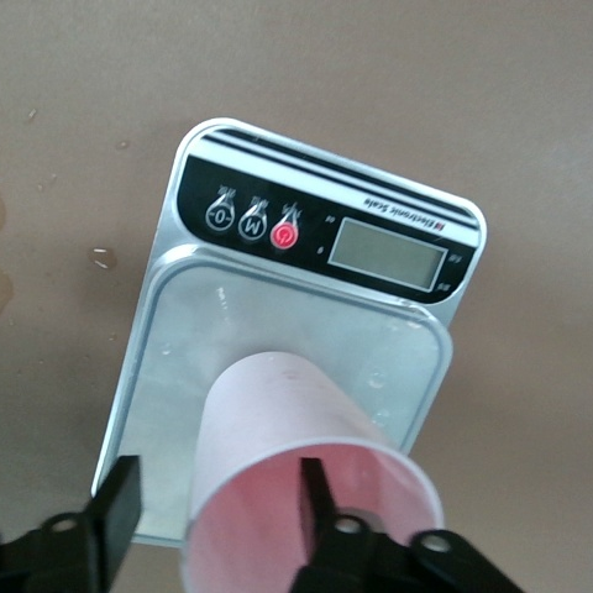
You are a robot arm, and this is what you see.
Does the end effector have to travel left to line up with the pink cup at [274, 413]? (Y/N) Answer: N
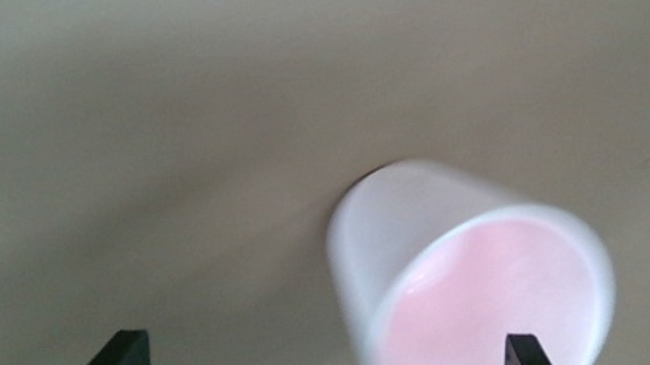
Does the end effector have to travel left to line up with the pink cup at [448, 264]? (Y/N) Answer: N
